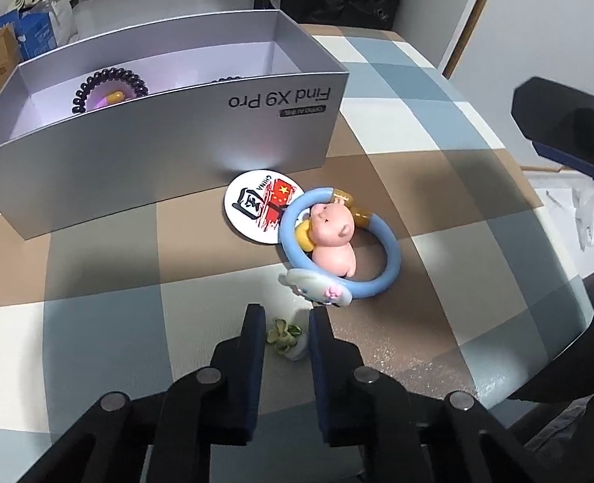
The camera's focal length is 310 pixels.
Q1. Which is closer: the spot at column 185, row 241, the spot at column 418, row 139?
A1. the spot at column 185, row 241

Q2. Which is closer: the spot at column 150, row 310, the spot at column 369, row 42?
A2. the spot at column 150, row 310

Q3. Which is closer: the spot at column 138, row 256, the spot at column 462, row 65?
A3. the spot at column 138, row 256

Q4. distance camera the spot at column 397, row 322
Use cm. Round it. Write numbers in words.
A4. thirteen centimetres

Q5. How far is it from the spot at column 462, row 65 over to the spot at column 369, row 42, in cm? Round it. Write numbers in words.
A5. twenty-two centimetres

Q6. What is the true 3D distance from the spot at column 418, row 139 to the spot at column 138, row 256, in cm? Round it. Write numbers in words.
A6. nineteen centimetres

